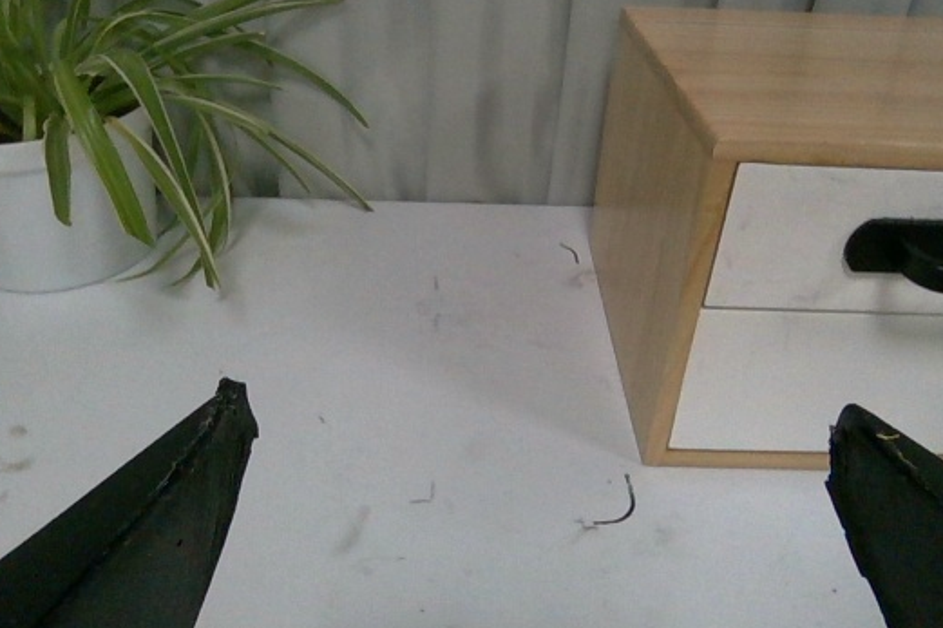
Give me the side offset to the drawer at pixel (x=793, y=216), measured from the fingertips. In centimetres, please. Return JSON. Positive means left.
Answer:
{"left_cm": -14.4}
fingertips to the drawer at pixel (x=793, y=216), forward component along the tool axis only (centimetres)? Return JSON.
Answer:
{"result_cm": 22.0}
